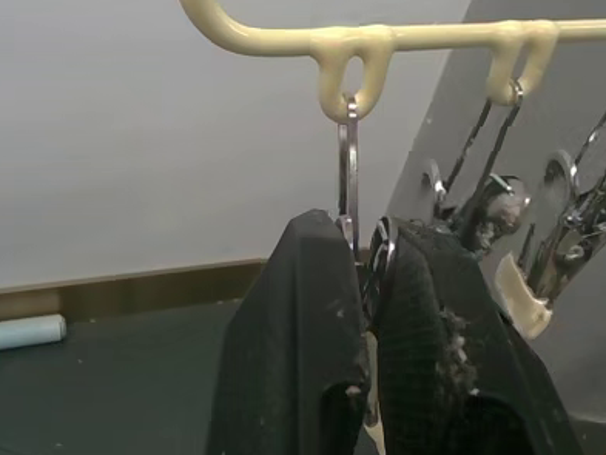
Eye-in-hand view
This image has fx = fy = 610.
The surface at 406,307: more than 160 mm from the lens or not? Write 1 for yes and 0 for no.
0
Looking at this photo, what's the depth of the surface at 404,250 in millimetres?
86 mm.
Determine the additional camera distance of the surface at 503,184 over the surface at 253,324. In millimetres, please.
114 mm.
